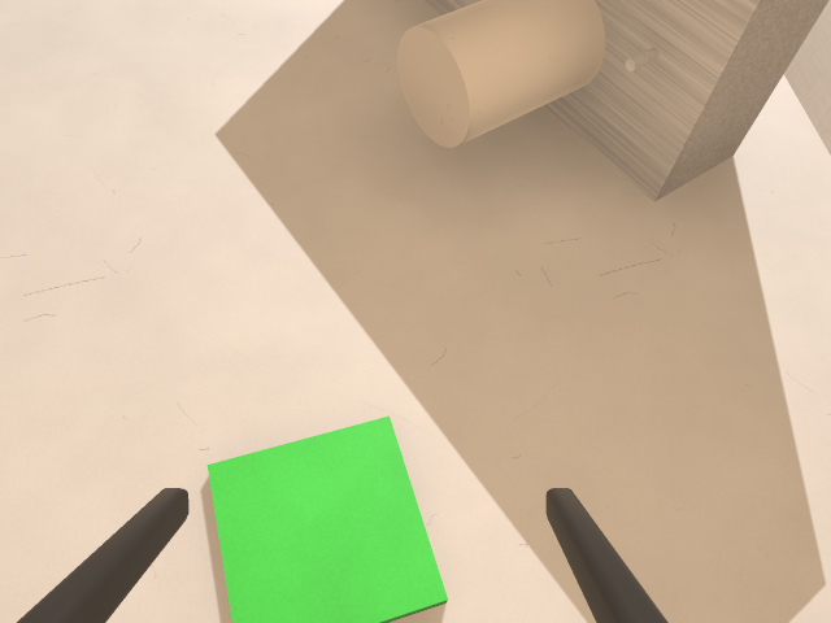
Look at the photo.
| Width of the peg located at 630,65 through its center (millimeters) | 4 |
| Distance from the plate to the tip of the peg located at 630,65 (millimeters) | 12 |
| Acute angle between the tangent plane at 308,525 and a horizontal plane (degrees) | 0 |
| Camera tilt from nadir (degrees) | 33 |
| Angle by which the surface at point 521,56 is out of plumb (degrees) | 42 |
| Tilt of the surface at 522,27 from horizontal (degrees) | 25 |
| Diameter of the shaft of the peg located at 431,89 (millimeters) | 43 |
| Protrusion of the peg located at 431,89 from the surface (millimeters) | 62 |
